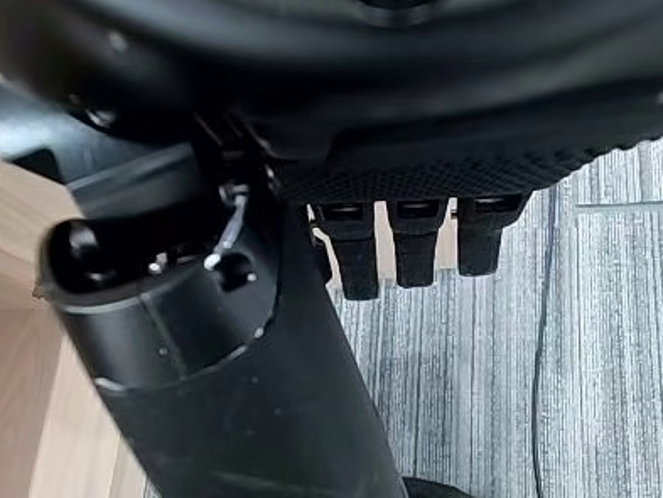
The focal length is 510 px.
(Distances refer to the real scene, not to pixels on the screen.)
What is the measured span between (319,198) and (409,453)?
1.815 ft

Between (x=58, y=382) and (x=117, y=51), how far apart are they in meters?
0.67

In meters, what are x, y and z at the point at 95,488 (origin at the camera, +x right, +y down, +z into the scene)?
(-0.268, 0.271, 0.558)

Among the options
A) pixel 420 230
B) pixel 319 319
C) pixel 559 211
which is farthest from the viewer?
pixel 559 211

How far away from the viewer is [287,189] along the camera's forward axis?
7.1cm

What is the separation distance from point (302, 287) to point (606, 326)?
1.937ft

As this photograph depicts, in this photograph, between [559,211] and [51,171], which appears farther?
[559,211]

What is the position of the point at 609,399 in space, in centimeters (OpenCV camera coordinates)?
(30.4, 16.3, 53.2)

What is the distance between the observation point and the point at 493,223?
0.417 feet

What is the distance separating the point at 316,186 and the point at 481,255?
0.303 feet

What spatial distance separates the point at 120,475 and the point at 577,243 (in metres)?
0.60

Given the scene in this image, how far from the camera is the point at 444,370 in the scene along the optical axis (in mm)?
591

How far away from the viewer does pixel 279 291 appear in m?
0.07

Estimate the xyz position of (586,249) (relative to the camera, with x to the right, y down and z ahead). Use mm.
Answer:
(303, 1, 605)

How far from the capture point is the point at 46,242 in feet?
0.21

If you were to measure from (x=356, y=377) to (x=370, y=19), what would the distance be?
51 mm

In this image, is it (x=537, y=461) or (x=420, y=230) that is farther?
(x=537, y=461)

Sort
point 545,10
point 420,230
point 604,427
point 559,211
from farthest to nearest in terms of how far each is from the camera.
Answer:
1. point 559,211
2. point 604,427
3. point 420,230
4. point 545,10

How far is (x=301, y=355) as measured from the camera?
6.9 centimetres

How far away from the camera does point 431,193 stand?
2.95 inches

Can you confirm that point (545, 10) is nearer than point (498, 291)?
Yes

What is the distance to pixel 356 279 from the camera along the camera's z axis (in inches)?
6.13

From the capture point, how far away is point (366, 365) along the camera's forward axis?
2.024 ft
